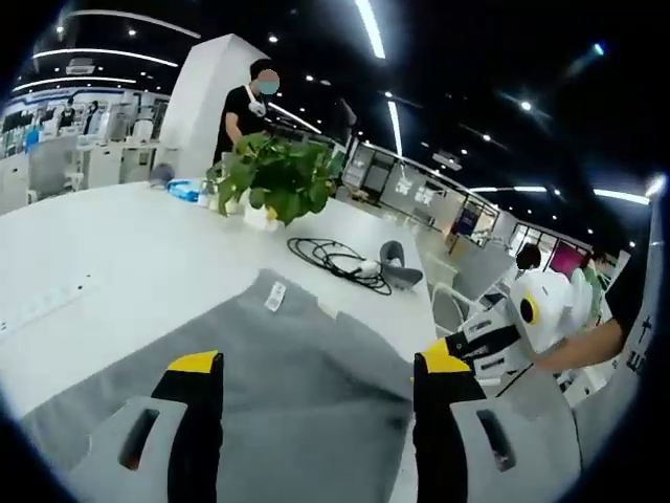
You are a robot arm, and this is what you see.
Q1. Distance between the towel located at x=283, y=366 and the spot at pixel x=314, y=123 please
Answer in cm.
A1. 561.7 cm

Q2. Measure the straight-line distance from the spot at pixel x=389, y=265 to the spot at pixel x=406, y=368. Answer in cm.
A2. 33.1 cm

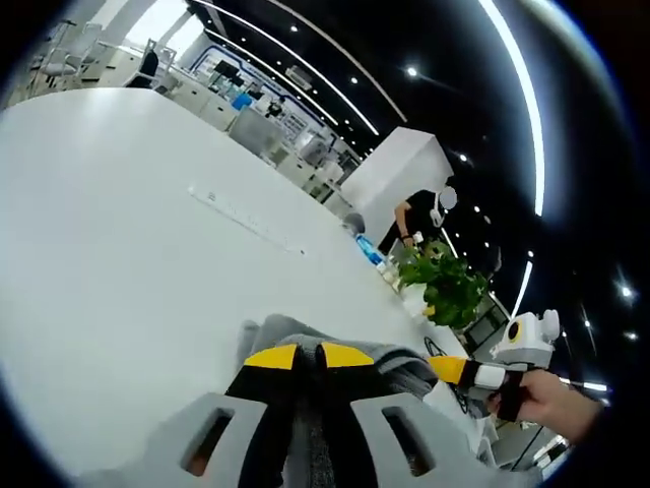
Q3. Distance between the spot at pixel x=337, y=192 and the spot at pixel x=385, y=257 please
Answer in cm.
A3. 220.4 cm

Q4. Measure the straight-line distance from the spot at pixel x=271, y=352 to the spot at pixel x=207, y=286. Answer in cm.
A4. 13.6 cm

